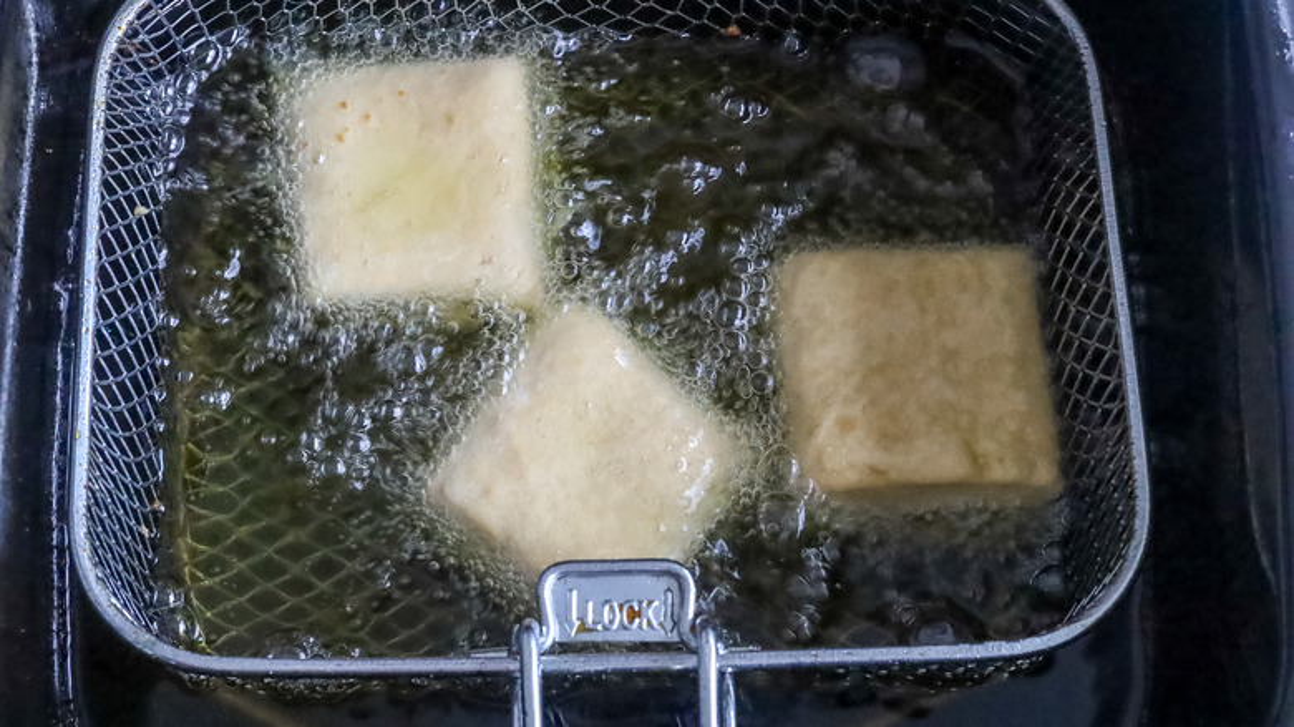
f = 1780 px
[INFO] the pale dough square at x=588, y=452 measured width (inches): 2.1
